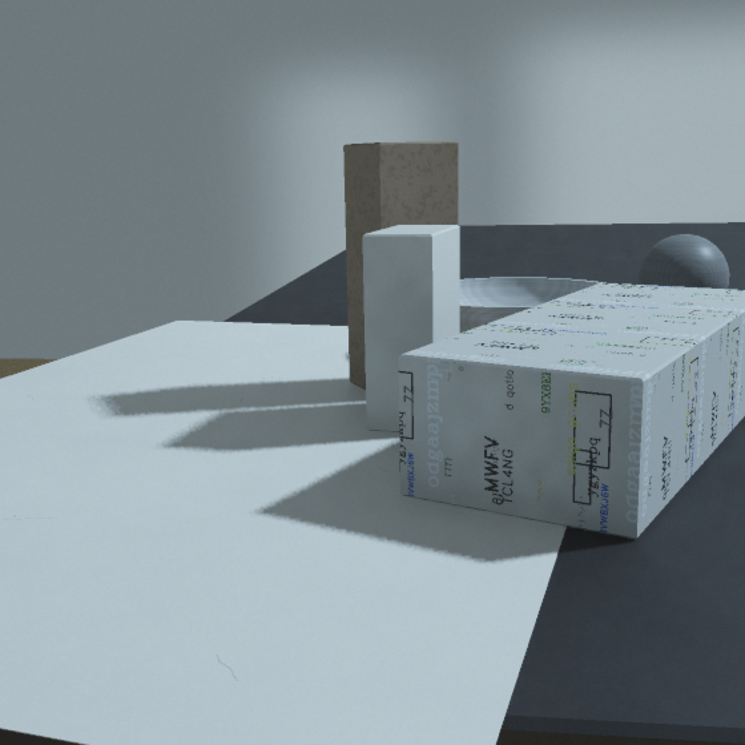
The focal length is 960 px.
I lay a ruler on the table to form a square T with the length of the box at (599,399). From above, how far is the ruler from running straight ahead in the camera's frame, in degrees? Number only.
58
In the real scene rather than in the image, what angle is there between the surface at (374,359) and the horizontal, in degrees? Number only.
90
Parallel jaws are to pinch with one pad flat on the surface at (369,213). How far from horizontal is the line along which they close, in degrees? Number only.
0
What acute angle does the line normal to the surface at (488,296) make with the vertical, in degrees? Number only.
54
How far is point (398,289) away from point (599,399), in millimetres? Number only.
123
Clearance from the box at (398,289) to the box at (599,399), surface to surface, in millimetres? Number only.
24
